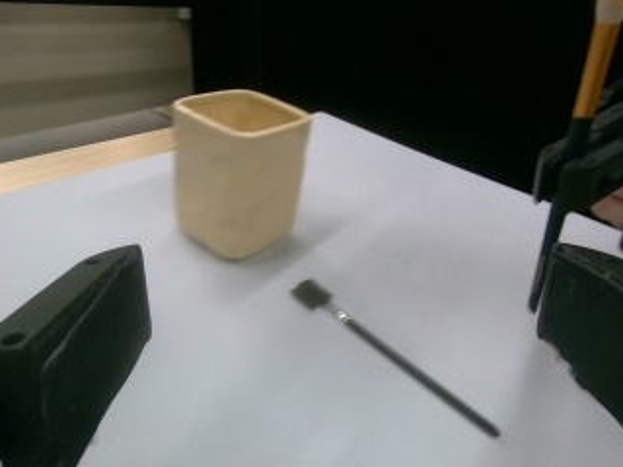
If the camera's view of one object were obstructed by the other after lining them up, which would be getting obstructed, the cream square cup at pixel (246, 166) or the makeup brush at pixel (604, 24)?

the cream square cup

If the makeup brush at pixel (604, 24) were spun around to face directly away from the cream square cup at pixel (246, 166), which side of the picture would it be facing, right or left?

right

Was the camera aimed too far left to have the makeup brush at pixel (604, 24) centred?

yes

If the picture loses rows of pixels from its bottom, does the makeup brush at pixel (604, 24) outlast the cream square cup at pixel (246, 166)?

yes

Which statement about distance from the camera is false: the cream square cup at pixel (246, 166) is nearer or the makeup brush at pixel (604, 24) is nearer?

the cream square cup is nearer

